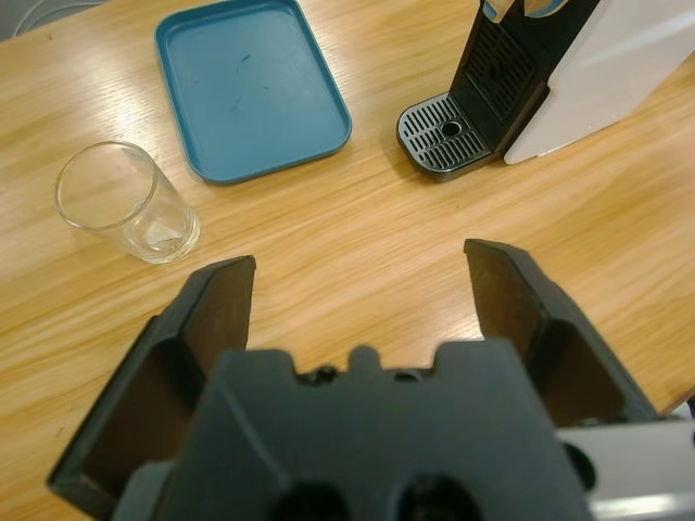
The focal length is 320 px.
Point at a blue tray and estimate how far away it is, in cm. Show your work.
Pixel: (258, 107)
Edges: (174, 107), (325, 62)
Apparent size = sqrt((325 - 174)**2 + (107 - 62)**2) = 158 px
Actual size ~ 17.2 cm
Distance from the camera = focal length * actual size / apparent size = 320 * 17.2 / 158 = 34.8 cm
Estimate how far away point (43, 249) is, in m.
0.296
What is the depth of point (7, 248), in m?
0.294
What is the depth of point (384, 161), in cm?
34.0
